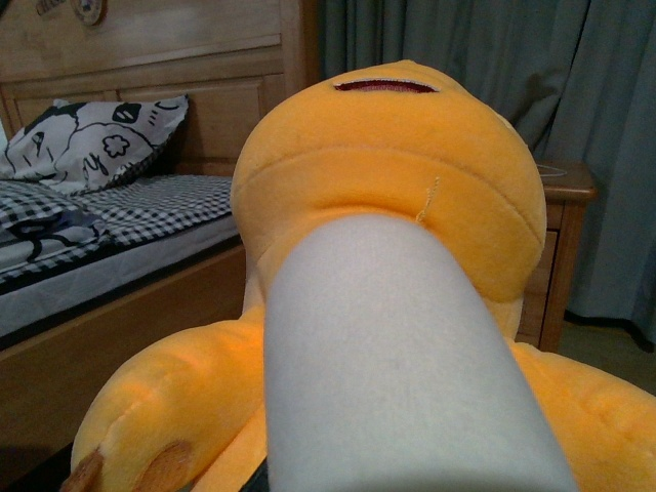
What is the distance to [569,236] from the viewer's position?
0.813 m

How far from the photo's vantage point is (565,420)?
9.9 centimetres

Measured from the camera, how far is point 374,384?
0.074m

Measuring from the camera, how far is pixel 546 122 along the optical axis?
1263 millimetres

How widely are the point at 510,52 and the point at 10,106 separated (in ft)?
4.871

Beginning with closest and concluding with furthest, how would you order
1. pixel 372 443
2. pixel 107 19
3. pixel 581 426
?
1. pixel 372 443
2. pixel 581 426
3. pixel 107 19

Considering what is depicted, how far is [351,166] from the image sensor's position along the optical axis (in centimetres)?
10.4

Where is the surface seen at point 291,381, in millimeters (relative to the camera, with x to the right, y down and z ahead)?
(-7, 26, 81)

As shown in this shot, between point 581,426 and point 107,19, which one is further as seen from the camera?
point 107,19

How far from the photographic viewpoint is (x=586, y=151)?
121.0cm

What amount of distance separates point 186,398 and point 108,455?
0.017m

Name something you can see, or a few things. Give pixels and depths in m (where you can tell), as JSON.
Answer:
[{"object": "patterned pillow", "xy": [96, 138]}, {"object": "plush", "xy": [390, 142], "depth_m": 0.103}]

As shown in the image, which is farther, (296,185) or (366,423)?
(296,185)

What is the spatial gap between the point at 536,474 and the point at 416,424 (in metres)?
0.020

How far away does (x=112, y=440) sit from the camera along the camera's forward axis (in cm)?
7.7

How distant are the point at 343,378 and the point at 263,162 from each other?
0.208 feet

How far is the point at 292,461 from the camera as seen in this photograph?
7.5cm

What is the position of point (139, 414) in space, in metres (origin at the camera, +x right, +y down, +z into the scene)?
(-0.037, 0.032, 0.079)
